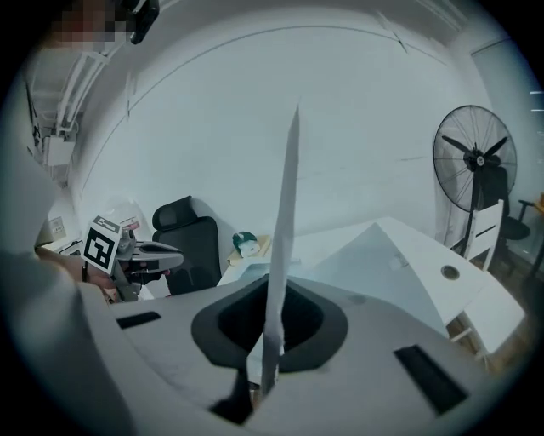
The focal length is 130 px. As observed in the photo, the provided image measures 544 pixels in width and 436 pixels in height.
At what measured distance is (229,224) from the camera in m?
0.781

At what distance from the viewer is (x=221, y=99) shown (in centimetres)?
57.5

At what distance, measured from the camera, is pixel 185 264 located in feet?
2.329

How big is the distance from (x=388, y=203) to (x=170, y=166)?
4.762ft

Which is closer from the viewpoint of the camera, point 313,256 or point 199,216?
point 313,256

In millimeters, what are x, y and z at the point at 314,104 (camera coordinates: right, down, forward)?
(224, -594, 550)

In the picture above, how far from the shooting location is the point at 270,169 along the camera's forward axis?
0.669 meters

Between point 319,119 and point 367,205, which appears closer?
point 319,119

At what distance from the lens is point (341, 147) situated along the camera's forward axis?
59.8 centimetres

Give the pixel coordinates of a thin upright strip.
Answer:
[285, 248]

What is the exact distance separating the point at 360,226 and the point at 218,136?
0.948 meters

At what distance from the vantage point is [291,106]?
22.25 inches

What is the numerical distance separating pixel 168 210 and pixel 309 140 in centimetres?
96.4

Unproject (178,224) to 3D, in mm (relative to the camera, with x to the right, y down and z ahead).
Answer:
(-606, 63, 715)

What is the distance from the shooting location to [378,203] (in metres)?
0.641

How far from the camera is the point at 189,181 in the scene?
0.735 metres

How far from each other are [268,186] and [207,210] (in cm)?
42.2
